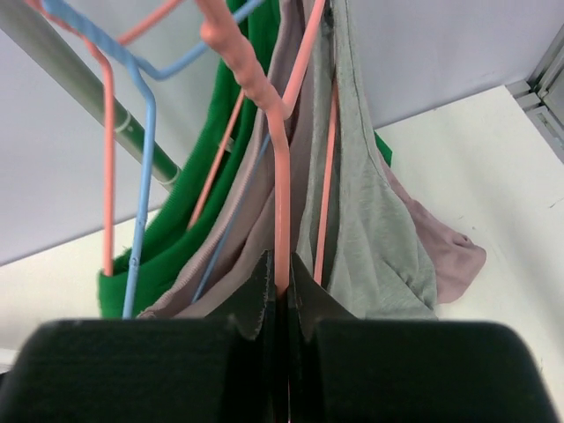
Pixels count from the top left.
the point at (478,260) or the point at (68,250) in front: point at (478,260)
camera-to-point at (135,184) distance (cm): 53.9
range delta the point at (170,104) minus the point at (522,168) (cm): -9.7
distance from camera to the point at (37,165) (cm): 44.0
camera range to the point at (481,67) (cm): 52.4
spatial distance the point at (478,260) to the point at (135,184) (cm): 51.1
